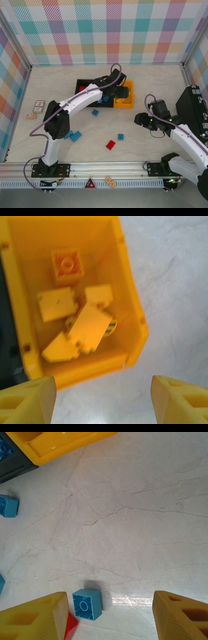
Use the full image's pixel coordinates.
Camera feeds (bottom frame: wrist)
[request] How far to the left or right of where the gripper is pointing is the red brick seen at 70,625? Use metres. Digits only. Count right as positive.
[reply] -0.054
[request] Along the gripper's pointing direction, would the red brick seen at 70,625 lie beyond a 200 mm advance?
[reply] No.
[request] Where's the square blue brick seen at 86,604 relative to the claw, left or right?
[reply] left
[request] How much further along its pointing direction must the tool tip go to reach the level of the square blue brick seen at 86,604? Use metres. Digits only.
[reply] 0.086
